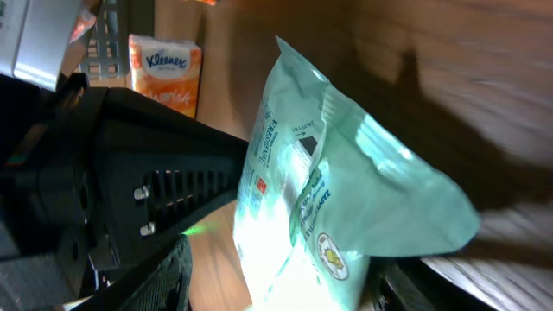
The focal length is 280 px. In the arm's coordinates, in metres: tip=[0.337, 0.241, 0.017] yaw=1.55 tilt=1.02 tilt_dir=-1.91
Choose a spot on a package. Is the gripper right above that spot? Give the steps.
Package: at (166, 61)
Where the gripper would land: (294, 250)
Gap right in the picture ≈ -0.157 m
Gap up in the picture ≈ 0.086 m
Picture right, in the arm's axes = (cos(yaw), sin(yaw)) = (cos(1.55), sin(1.55)) = (0.021, 1.000)
Picture up, in the arm's axes = (-sin(yaw), cos(yaw)) = (-1.000, 0.021)
Move = gap right × picture right + gap up × picture up = -0.157 × (0.021, 1.000) + 0.086 × (-1.000, 0.021) = (-0.089, -0.155) m
Goal = tip + move = (0.337, 0.241) + (-0.089, -0.155) = (0.248, 0.086) m
Distance to move = √((-0.089)² + (-0.155)²) = 0.179 m
Lined up (within 0.02 m)? 0.179 ≥ 0.02, so no
